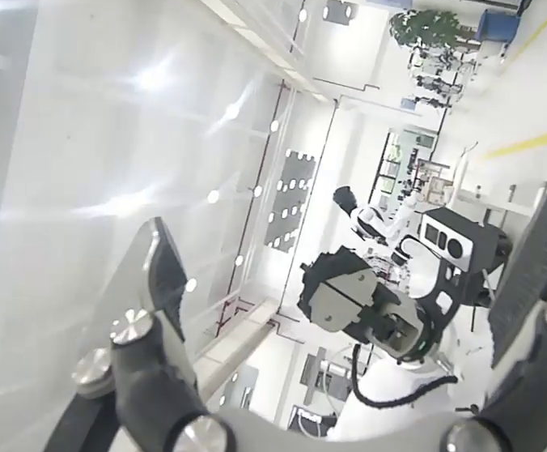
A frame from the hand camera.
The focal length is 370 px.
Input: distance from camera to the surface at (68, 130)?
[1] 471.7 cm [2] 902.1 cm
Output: [1] 471.7 cm
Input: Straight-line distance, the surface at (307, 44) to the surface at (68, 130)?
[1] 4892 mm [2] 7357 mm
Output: [1] 4892 mm
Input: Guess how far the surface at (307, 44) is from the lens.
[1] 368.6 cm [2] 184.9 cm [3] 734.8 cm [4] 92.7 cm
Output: [3] 734.8 cm
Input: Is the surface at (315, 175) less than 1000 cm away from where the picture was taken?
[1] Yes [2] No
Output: [1] Yes
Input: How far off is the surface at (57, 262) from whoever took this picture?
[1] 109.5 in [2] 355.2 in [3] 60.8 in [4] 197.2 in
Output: [4] 197.2 in
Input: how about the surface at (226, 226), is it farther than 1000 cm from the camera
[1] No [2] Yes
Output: [1] No
